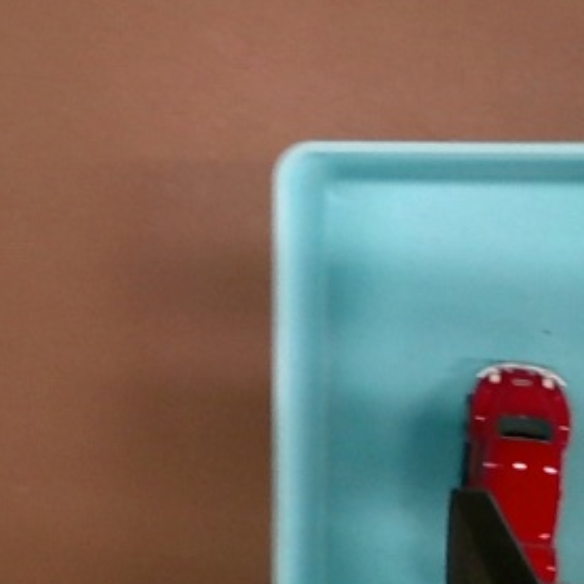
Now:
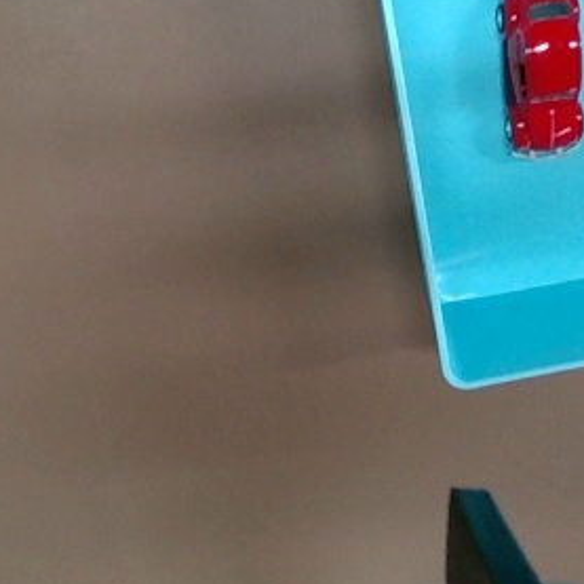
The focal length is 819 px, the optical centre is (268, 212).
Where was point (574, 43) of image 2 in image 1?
[553, 471]
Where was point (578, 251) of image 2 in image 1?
out of view
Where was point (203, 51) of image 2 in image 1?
[97, 360]
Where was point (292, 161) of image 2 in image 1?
[176, 520]
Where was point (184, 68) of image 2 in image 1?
[71, 374]
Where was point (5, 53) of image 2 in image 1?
out of view
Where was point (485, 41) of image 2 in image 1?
[444, 434]
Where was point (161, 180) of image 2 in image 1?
[14, 500]
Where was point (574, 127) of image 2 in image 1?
out of view
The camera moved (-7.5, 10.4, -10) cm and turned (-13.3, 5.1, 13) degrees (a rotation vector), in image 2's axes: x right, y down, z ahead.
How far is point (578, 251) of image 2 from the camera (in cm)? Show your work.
Match in image 1: out of view, so can't triangulate
Estimated depth ≈ 55.2 cm
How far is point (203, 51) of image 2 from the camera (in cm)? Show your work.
Match in image 1: (97, 360)
Lens distortion: small
Corrected for the turn = (97, 360) rotated by (13.3, -5.1, -13) degrees = (40, 214)
Parallax in x = 40 - 203 = -163 px
Pixels from centre = 40 - 268 = -228 px
Depth = (focal length · move right - pixels from centre · move ahead) / parallax = (819 · (-7.5) - (-228) · (-10)) / (-163) = (-6142.5 - 2280) / (-163) = -8422.5 / (-163) = 51.7 cm
